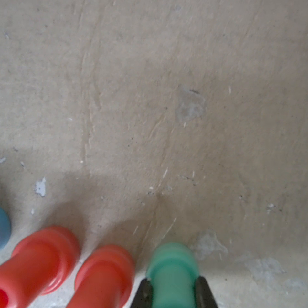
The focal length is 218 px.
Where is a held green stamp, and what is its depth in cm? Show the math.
Location: (172, 302)
Opposite edges: (152, 295), (194, 291)
Apparent span = sqrt((194 - 152)**2 + (295 - 291)**2) = 42 px
Real span ~ 1.6 cm
Depth = focal length * real span / apparent span = 218 * 1.6 / 42 = 8.3 cm
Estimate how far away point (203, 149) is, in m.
0.114
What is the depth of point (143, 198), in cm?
11.3
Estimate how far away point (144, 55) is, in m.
0.112
